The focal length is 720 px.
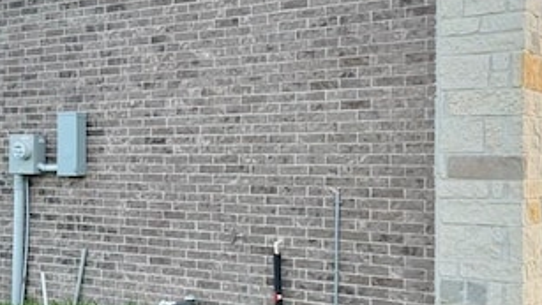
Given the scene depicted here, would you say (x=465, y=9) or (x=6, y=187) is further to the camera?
(x=6, y=187)

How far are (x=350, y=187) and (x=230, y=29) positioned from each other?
5.32 ft

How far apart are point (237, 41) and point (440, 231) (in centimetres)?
217

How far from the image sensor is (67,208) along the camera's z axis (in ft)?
21.9

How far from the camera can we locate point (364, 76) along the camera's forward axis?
5.00 m

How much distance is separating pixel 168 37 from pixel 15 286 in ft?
9.42

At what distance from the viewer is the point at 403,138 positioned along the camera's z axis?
4.83m

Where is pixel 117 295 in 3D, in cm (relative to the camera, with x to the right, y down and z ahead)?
(-134, 125, 632)

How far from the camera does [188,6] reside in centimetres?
589

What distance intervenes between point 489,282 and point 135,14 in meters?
3.70

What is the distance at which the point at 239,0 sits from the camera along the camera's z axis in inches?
220

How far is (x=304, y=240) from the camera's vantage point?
5.24 metres

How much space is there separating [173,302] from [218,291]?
0.43m

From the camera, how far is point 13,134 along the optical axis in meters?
6.99

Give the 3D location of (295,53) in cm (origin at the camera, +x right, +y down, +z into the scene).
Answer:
(19, -74, 531)

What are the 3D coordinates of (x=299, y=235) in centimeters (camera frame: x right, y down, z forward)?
(21, 61, 527)

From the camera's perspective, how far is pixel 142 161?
6182mm

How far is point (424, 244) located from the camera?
186 inches

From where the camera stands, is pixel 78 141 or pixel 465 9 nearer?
pixel 465 9

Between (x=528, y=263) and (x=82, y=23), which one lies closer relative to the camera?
(x=528, y=263)

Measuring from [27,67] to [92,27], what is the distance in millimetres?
909
